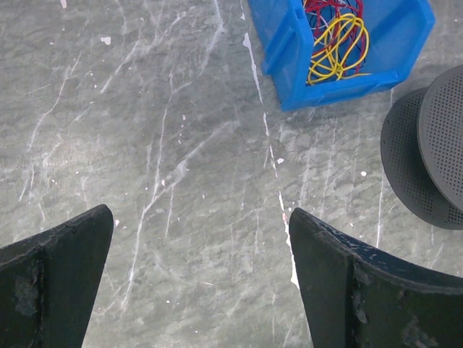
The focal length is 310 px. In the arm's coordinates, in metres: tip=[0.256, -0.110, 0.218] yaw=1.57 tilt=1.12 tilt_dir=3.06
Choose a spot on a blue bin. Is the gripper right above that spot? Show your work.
Blue bin: at (399, 19)
Where the gripper would land: (176, 233)
Gap right in the image ≈ 0.223 m
Gap up in the image ≈ 0.223 m
Image right, in the arm's axes = (cos(yaw), sin(yaw)) = (cos(1.57), sin(1.57)) = (0.001, 1.000)
Image up, in the arm's axes = (-sin(yaw), cos(yaw)) = (-1.000, 0.001)
Move = gap right * image right + gap up * image up = 0.223 * (0.001, 1.000) + 0.223 * (-1.000, 0.001) = (-0.223, 0.223) m
Target = tip + move = (0.256, -0.110) + (-0.223, 0.223) = (0.033, 0.113) m
Length of the move = sqrt((-0.223)^2 + 0.223^2) = 0.315 m
Lined up (within 0.02 m)? 0.315 >= 0.02, so no
